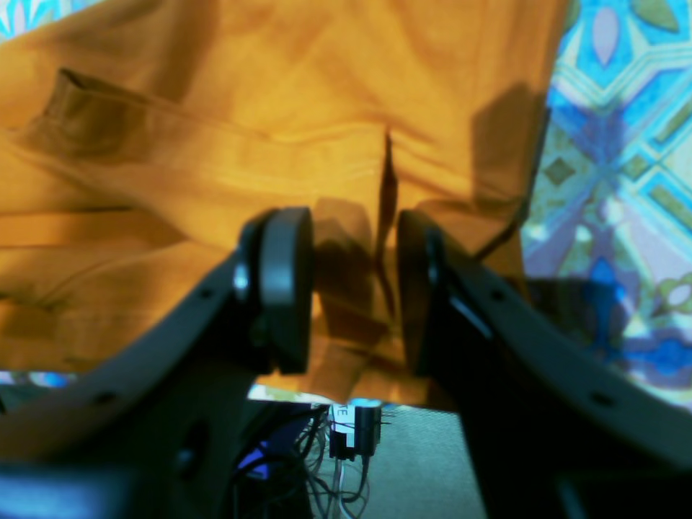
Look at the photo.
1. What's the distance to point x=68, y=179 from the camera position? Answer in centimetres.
16.6 centimetres
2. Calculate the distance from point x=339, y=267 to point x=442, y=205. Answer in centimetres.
4.2 centimetres
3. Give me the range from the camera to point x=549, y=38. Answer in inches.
5.1 inches
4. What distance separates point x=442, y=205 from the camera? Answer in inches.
5.4 inches
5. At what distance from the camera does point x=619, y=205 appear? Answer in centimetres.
13.6 centimetres
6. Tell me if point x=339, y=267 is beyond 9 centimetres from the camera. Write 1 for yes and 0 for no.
1
